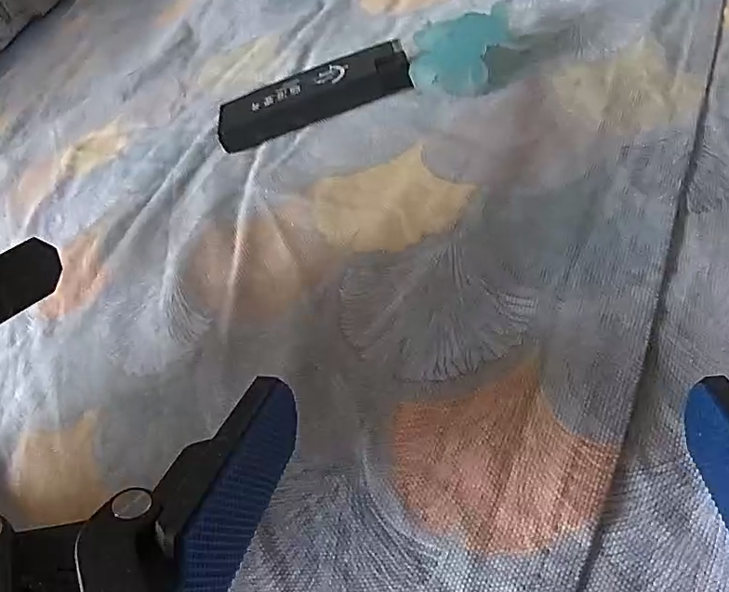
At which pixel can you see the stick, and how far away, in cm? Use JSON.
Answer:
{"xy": [312, 98], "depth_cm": 20.8}

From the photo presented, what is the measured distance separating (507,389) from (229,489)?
2.75 inches

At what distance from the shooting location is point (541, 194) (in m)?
0.158

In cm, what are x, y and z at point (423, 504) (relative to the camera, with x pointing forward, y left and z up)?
(12.4, -1.2, -4.7)

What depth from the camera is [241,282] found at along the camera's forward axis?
0.182 metres

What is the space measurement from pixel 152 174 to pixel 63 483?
0.448 feet

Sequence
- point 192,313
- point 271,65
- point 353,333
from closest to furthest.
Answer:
point 353,333 < point 192,313 < point 271,65

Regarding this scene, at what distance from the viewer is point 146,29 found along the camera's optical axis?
353 millimetres

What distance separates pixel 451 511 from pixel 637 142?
0.395 feet

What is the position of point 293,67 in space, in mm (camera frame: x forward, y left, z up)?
(248, 36, 103)

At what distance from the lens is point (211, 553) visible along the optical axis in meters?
0.081

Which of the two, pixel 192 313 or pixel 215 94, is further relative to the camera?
pixel 215 94

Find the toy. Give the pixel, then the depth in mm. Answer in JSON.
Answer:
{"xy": [468, 55], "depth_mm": 190}

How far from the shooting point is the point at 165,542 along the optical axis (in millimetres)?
75

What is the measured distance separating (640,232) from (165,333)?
14.9 cm

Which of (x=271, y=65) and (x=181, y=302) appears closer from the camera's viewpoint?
(x=181, y=302)

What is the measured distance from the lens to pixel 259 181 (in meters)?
0.208

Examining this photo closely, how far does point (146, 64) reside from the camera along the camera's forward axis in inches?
12.11

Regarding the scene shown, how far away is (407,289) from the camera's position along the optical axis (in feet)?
0.515
